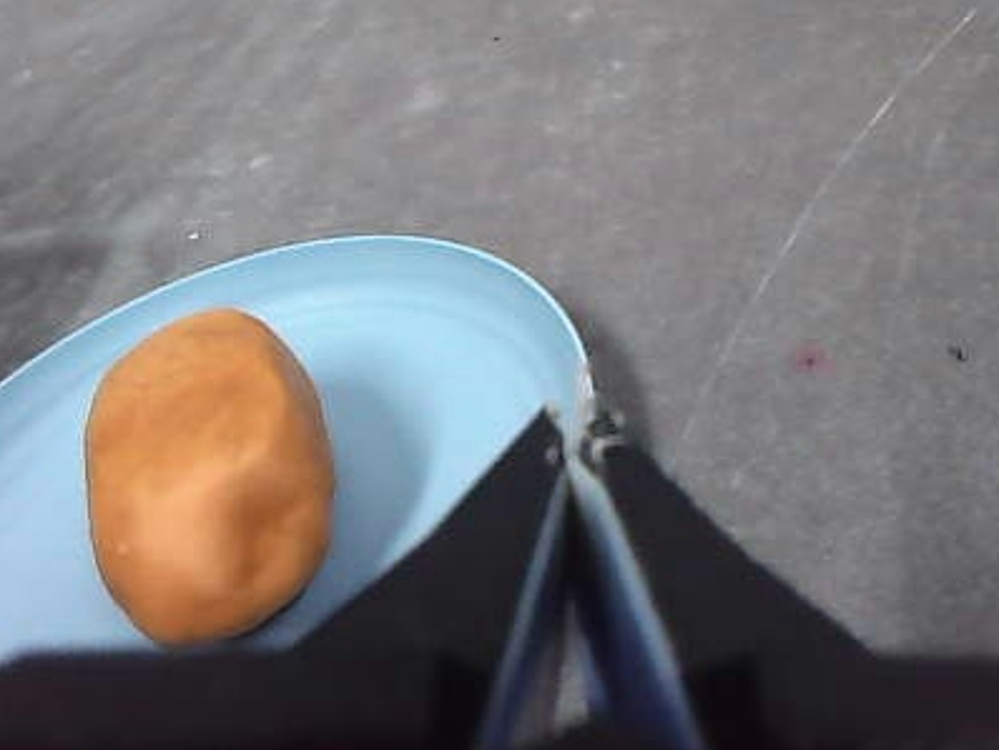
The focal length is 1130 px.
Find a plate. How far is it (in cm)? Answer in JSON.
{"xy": [430, 342], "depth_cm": 33.9}
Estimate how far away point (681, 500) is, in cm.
10.3
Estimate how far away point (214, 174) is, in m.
0.478
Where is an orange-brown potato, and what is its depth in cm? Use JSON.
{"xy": [212, 480], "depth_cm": 24.0}
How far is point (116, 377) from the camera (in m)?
0.275
